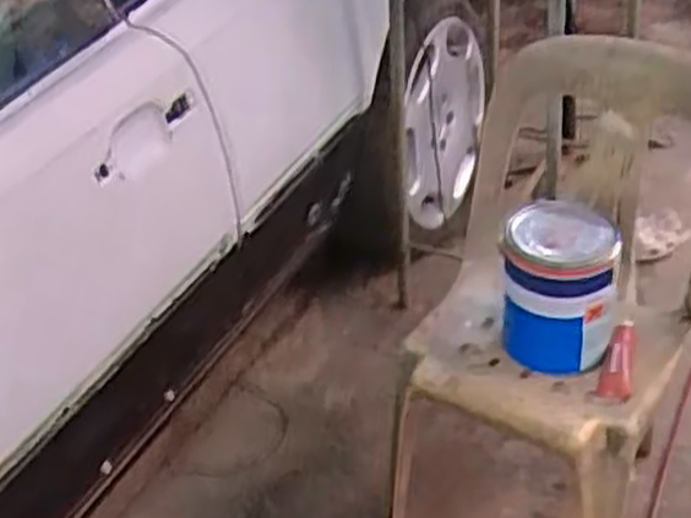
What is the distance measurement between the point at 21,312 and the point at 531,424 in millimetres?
671

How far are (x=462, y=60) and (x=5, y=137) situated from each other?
125.8 centimetres

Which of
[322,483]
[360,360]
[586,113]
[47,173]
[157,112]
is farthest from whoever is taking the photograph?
[586,113]

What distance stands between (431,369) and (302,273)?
560 mm

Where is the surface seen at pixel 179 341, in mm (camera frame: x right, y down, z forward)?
(-259, 128, 1442)

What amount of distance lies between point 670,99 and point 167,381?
87.8 centimetres

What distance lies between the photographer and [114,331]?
119.6 cm

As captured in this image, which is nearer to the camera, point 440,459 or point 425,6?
point 440,459

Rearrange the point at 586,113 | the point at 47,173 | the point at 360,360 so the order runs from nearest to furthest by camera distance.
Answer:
the point at 47,173 → the point at 360,360 → the point at 586,113

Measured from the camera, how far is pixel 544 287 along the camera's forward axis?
4.214ft

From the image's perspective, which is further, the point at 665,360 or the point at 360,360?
the point at 360,360

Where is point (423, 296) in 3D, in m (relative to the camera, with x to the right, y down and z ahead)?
(0.161, 0.079, 1.924)

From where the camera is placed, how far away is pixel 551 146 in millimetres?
2212

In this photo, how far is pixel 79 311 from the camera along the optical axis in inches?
45.13

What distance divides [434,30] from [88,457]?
3.716ft

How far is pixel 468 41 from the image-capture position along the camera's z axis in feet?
6.690

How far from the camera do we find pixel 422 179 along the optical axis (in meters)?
2.117

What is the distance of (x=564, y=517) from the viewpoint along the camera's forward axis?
154.6cm

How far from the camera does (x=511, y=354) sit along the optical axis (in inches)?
54.14

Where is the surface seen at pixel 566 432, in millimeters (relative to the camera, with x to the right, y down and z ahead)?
(295, 232, 1242)

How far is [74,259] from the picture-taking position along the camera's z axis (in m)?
1.153

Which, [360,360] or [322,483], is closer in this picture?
[322,483]

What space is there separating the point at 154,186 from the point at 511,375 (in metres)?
0.575
